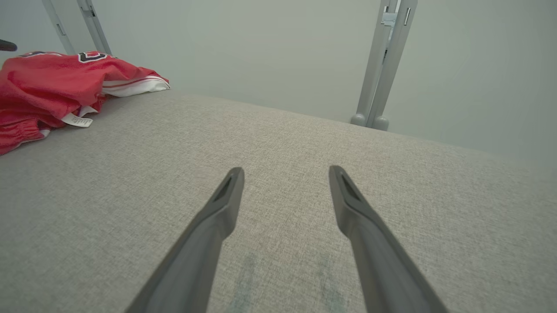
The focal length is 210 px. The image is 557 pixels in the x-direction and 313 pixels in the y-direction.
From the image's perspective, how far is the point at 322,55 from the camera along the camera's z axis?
53.3cm

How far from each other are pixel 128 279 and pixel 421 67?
1.980ft

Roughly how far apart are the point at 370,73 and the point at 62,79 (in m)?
0.58

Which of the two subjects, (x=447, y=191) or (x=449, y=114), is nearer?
(x=447, y=191)

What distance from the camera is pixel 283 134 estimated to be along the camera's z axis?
0.879 feet

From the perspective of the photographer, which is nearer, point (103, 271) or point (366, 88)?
point (103, 271)

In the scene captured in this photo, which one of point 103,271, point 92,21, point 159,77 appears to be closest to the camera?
point 103,271

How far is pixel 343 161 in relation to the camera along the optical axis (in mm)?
226

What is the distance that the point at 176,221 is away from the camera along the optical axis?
165 mm

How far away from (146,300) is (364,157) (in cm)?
22.4

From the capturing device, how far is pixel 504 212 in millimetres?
176

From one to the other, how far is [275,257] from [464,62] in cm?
55.1

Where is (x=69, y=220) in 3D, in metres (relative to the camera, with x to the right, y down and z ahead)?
(-0.169, 0.052, 0.167)

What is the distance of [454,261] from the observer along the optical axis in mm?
142

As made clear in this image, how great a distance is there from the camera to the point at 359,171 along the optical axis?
21.3cm

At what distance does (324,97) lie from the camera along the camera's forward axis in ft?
1.94

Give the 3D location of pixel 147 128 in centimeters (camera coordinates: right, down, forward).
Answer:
(-17.1, -3.6, 27.8)
